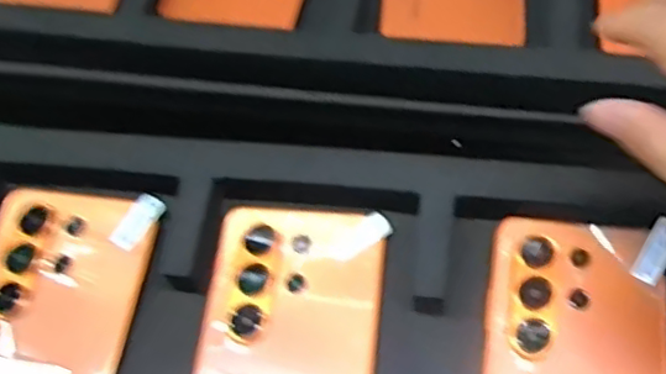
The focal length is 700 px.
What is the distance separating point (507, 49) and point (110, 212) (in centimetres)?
22.1

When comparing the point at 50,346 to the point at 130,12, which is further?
the point at 130,12

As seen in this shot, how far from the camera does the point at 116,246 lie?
0.345 metres

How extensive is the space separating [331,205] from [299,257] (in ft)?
0.100

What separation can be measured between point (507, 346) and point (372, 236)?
0.081m

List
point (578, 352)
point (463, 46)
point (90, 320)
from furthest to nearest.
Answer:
point (463, 46), point (90, 320), point (578, 352)

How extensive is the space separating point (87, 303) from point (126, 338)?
26mm

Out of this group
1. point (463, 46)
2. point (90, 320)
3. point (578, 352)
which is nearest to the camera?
point (578, 352)

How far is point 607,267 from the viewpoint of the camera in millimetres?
315

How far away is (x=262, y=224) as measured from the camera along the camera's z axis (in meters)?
0.339

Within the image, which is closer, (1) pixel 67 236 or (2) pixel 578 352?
(2) pixel 578 352

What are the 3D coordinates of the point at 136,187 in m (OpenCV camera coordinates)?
(-0.096, 0.001, 0.353)

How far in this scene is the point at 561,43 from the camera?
365 mm

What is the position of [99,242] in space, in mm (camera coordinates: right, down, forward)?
(-113, 28, 347)

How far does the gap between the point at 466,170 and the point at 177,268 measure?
0.142m

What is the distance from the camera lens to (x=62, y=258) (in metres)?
0.344

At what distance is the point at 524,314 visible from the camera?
308 millimetres

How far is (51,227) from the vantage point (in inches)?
13.76

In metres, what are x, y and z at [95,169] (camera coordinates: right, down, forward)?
(-0.116, -0.008, 0.354)

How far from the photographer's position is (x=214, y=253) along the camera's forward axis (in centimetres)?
33.4

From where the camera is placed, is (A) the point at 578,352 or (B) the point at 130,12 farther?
(B) the point at 130,12

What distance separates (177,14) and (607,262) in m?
0.267

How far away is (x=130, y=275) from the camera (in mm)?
336
